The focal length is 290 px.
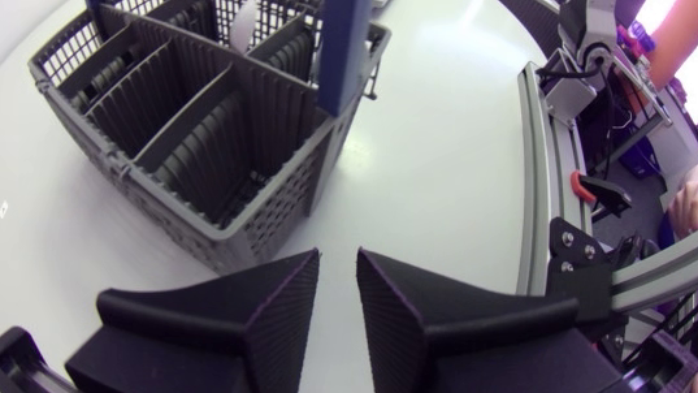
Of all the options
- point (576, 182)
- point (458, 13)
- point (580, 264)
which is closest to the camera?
point (580, 264)

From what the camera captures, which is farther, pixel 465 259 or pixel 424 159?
pixel 424 159

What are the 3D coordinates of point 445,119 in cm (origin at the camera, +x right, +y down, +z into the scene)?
(10.5, -8.3, 30.1)

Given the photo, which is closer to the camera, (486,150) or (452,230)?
(452,230)

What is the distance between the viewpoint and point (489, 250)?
0.244m

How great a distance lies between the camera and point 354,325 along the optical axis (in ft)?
0.640

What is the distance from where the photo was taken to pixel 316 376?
0.572 ft

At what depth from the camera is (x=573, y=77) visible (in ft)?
0.845

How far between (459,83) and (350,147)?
0.188 meters

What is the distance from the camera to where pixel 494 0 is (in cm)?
55.1

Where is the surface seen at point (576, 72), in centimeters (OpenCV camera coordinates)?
(28.3, -14.7, 25.9)

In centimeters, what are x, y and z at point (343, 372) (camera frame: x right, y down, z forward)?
(-0.3, 12.3, 17.9)

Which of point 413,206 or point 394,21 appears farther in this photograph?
point 394,21

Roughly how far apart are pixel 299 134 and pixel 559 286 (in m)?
0.224

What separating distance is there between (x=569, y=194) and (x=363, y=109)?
0.239 m

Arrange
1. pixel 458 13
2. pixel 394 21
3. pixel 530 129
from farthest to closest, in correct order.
pixel 458 13 → pixel 394 21 → pixel 530 129

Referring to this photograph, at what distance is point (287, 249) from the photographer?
20.9 centimetres

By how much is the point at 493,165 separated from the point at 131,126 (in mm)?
333

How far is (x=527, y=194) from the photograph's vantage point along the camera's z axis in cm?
27.7

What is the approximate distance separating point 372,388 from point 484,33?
1.792 ft

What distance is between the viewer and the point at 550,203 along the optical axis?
235 millimetres

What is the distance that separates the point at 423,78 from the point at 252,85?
232mm

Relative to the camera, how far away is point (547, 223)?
22.5 centimetres
